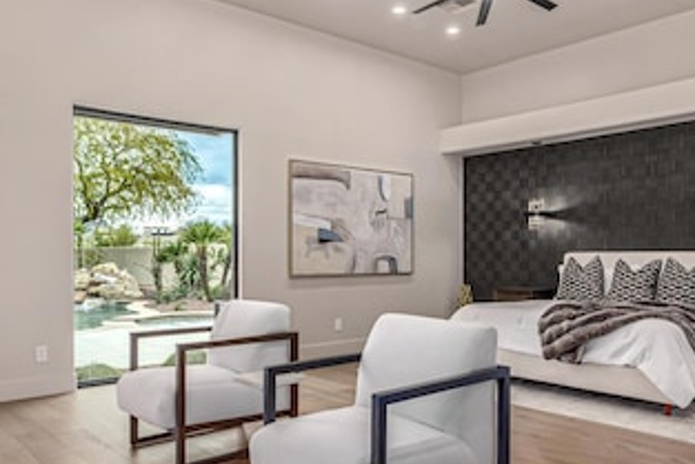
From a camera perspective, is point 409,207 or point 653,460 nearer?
point 653,460

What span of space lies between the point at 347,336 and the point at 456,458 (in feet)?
15.4

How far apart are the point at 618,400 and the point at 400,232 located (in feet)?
11.5

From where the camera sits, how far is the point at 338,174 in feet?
22.9

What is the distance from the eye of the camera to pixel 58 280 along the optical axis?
513cm

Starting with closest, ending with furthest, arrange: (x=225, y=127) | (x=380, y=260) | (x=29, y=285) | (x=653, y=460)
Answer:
(x=653, y=460) < (x=29, y=285) < (x=225, y=127) < (x=380, y=260)

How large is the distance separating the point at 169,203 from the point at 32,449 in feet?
9.12

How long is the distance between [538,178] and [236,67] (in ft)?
12.3

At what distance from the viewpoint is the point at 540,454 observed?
3.49 meters

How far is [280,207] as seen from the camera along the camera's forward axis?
6.52m

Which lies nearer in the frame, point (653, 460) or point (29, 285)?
point (653, 460)

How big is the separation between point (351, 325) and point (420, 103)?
2.99 m

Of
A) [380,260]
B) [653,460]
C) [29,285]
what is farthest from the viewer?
[380,260]

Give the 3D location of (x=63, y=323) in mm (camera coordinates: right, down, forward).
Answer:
(-2295, 749, 5127)

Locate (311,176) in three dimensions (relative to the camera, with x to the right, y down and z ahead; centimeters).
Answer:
(-37, -58, 675)

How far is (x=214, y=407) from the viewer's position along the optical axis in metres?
3.42

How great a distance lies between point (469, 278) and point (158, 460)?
563 centimetres

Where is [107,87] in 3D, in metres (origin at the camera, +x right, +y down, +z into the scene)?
(-2.02, -1.21, 5.43)

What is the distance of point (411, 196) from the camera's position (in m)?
7.79

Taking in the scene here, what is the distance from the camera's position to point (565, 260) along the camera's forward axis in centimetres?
698

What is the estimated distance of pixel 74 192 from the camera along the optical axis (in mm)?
5323

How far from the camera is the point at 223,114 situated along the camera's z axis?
6.13 metres
